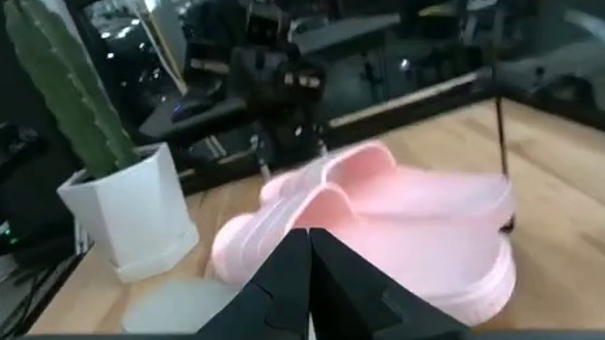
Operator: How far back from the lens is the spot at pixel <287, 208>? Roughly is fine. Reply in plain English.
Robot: The camera sees the spot at pixel <287, 208> at a depth of 33 centimetres.
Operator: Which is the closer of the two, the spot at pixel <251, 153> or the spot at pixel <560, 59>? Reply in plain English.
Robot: Comparing the spot at pixel <251, 153> and the spot at pixel <560, 59>, the smaller distance from the camera belongs to the spot at pixel <251, 153>.
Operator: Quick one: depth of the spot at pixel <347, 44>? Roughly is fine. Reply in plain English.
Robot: Seen from the camera, the spot at pixel <347, 44> lies at a depth of 109 centimetres.
